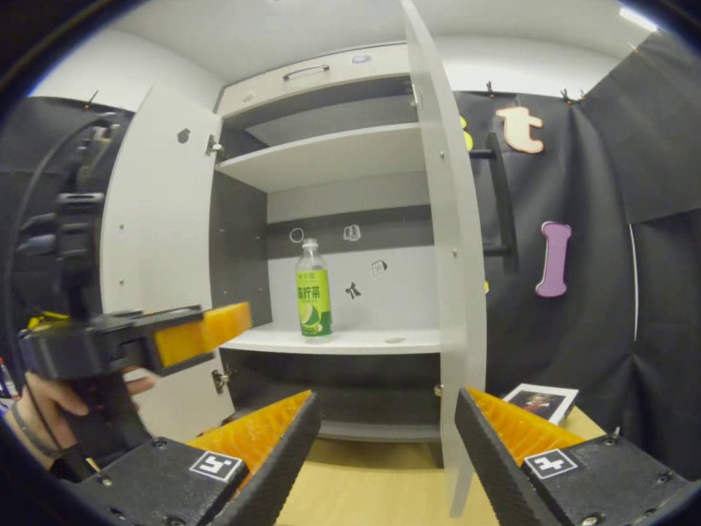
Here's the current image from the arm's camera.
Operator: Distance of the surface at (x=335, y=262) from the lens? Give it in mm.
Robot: The distance between the lens and the surface at (x=335, y=262) is 764 millimeters.
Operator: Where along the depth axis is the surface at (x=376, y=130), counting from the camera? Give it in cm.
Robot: The camera sees the surface at (x=376, y=130) at a depth of 50.6 centimeters.
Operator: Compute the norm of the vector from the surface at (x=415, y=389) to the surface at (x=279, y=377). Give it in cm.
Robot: Straight-line distance, the surface at (x=415, y=389) to the surface at (x=279, y=377): 42.5 centimeters.
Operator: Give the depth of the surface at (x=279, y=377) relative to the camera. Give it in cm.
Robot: From the viewpoint of this photo, the surface at (x=279, y=377) is 80.4 centimeters away.
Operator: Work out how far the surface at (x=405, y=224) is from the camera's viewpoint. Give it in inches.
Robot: In this image, the depth of the surface at (x=405, y=224) is roughly 28.2 inches.
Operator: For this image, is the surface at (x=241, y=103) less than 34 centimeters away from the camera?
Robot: Nope.
